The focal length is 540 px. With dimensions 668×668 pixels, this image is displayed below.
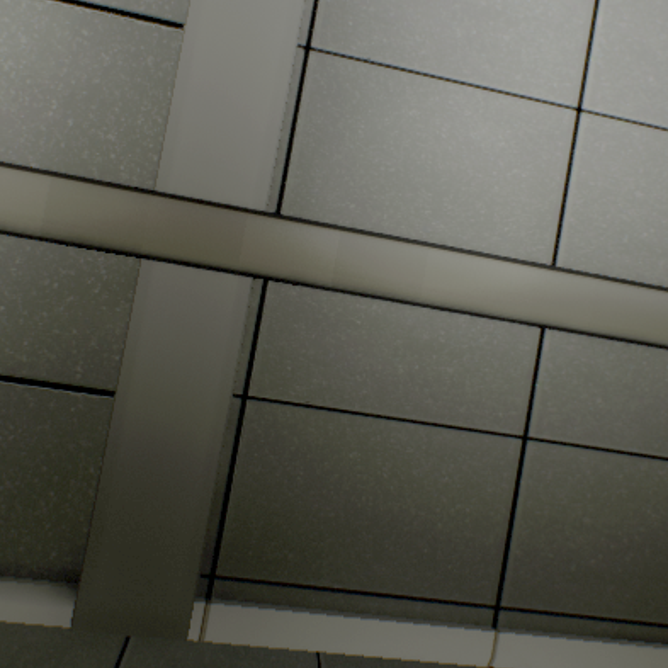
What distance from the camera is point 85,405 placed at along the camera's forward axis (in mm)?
1490

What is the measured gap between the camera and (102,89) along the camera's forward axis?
137 centimetres

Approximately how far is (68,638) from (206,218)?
3.65 ft

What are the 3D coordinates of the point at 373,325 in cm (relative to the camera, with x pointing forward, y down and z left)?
(154, -3, -11)

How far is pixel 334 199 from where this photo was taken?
1474 mm

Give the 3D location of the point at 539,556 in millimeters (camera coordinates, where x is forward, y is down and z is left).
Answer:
(1687, 630, -600)

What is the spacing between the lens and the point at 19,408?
147 centimetres

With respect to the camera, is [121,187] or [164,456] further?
[164,456]

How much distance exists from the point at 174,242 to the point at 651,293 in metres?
1.36

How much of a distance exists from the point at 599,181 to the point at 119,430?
1.52m

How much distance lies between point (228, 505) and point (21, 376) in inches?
25.3

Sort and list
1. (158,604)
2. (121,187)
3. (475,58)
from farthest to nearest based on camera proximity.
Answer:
1. (158,604)
2. (475,58)
3. (121,187)

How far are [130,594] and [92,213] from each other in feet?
3.26

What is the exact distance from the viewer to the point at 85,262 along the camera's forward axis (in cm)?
144

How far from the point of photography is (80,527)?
153 cm

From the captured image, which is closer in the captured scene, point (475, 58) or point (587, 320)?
point (475, 58)

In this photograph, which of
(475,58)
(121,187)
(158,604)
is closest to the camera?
(121,187)

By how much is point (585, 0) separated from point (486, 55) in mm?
352

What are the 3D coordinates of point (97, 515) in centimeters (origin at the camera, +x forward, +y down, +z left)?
(150, 45, 61)

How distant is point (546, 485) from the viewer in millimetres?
1659

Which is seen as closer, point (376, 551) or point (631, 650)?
point (376, 551)

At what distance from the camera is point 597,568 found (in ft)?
5.62

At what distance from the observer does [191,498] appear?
60.0 inches
